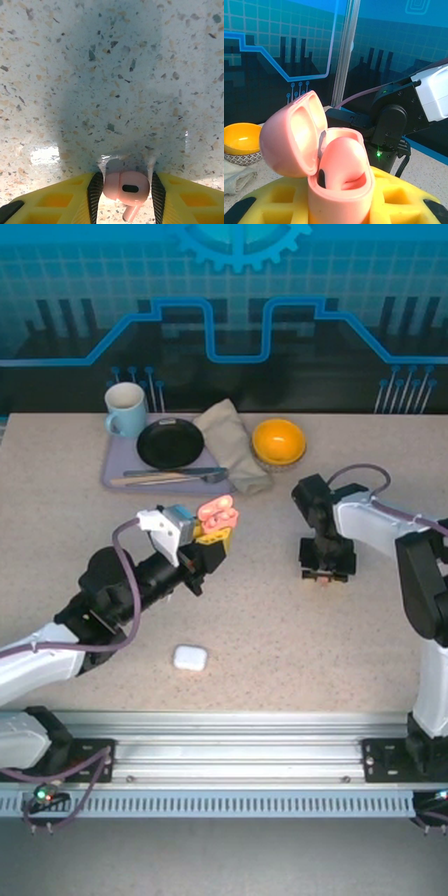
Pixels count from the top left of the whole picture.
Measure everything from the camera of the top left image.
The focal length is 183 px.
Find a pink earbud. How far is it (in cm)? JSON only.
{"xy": [127, 187], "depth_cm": 8.4}
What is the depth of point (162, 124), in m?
0.082
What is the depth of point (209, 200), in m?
0.064
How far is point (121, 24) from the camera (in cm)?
6.6
